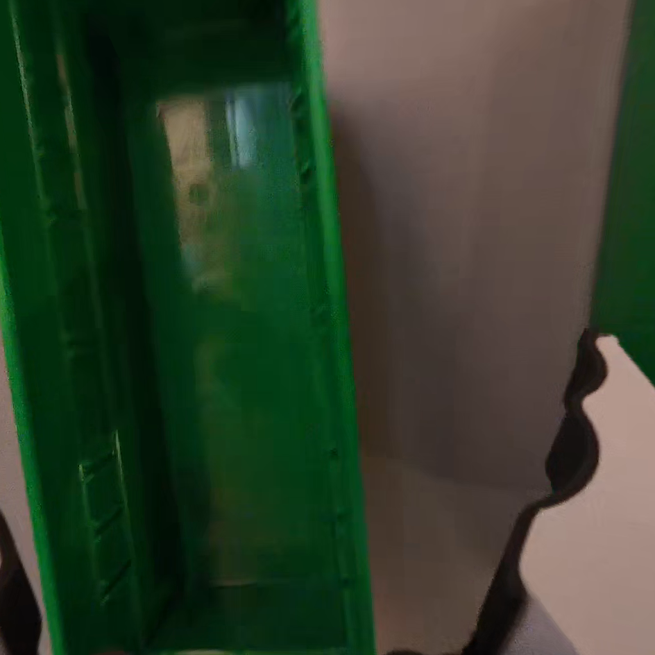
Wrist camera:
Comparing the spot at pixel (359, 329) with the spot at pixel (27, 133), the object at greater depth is the spot at pixel (359, 329).
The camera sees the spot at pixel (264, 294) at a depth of 10.0 inches.
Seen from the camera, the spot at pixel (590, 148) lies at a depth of 12.2 inches.
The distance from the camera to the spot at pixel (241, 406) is 10.2 inches.
